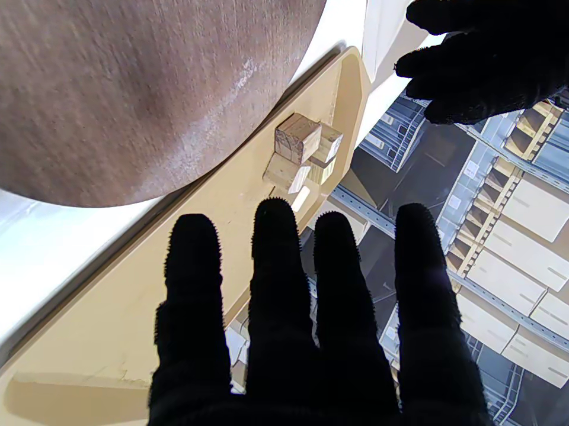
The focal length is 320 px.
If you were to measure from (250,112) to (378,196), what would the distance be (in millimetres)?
546

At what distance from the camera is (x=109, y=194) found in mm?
145

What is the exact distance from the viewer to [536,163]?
72.5 centimetres

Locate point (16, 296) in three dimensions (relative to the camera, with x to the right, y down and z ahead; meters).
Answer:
(-0.122, 0.038, 0.151)

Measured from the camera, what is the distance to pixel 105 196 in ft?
0.467

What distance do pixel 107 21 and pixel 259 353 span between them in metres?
0.111

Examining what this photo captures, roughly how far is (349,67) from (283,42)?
0.452ft

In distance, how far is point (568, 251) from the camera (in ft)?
2.142

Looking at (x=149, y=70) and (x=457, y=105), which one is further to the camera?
(x=457, y=105)

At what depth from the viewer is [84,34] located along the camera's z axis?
101 millimetres

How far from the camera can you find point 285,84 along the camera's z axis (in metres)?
0.218

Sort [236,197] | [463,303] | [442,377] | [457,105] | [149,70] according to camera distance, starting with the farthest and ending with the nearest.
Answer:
[463,303] → [236,197] → [457,105] → [149,70] → [442,377]

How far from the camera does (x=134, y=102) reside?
129mm

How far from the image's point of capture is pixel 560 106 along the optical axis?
78.7 cm

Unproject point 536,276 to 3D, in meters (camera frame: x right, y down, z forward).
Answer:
(0.516, 0.129, 0.638)

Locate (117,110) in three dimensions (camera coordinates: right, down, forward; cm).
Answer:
(-6.3, -3.9, 12.5)

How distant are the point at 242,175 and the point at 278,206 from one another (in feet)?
0.505

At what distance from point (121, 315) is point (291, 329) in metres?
0.188

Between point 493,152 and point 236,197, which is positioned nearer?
point 236,197

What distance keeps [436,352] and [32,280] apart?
0.172 m

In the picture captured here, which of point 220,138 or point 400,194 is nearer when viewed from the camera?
point 220,138

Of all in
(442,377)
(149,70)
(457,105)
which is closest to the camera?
(442,377)

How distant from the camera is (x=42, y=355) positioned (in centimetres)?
18.3
